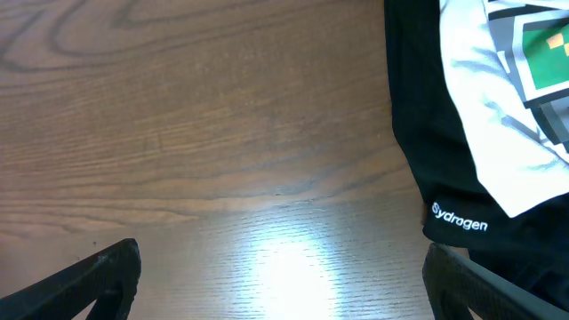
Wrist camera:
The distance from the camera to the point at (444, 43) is 24.3 cm.
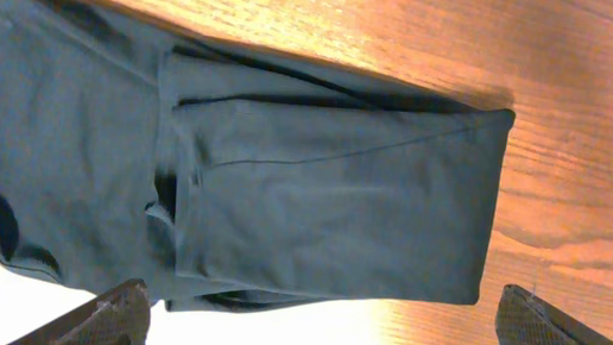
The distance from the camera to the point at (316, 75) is 27.8 cm.
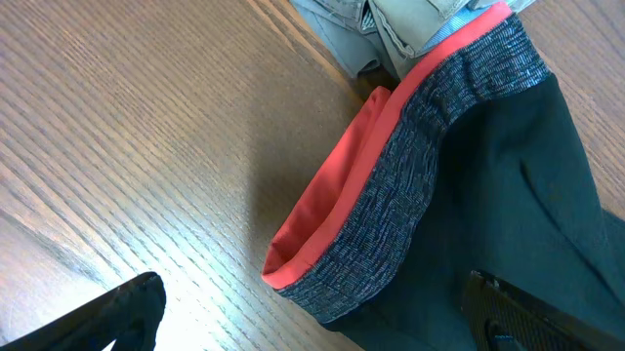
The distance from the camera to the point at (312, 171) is 20.9 cm.
